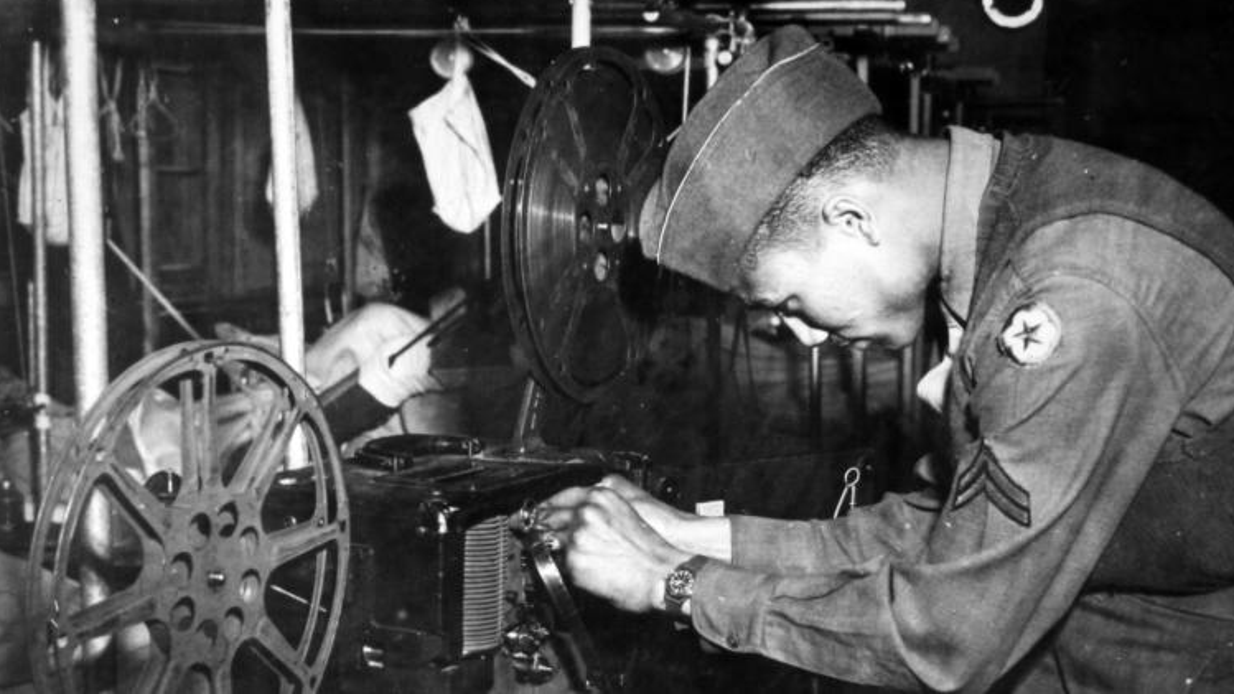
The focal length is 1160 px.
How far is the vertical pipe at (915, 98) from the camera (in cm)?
583.2
